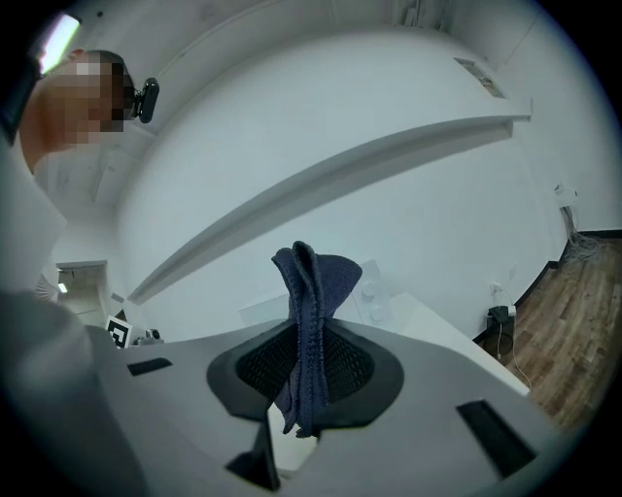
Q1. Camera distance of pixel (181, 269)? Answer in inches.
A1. 42.2 in.

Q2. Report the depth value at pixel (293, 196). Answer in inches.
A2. 33.4 in.

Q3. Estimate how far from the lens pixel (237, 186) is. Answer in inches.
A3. 29.1 in.

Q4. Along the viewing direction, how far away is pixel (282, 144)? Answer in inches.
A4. 27.0 in.

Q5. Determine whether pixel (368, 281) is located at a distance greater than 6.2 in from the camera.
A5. Yes.

